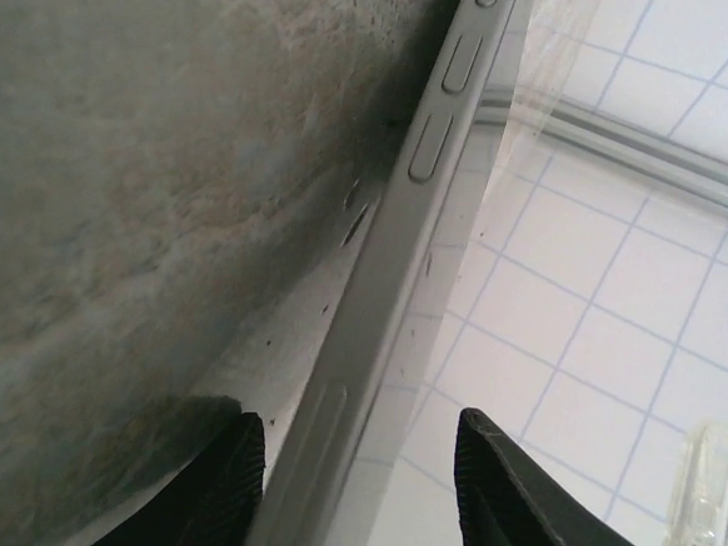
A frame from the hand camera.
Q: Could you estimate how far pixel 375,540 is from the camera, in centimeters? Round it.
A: Somewhere near 42cm.
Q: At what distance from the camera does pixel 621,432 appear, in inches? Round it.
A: Somewhere near 17in.
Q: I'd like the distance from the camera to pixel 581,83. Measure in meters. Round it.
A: I'd estimate 0.46m.
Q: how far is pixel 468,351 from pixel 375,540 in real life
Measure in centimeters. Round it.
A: Estimated: 18cm.
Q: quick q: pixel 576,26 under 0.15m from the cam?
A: no
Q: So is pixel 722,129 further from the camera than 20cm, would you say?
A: yes
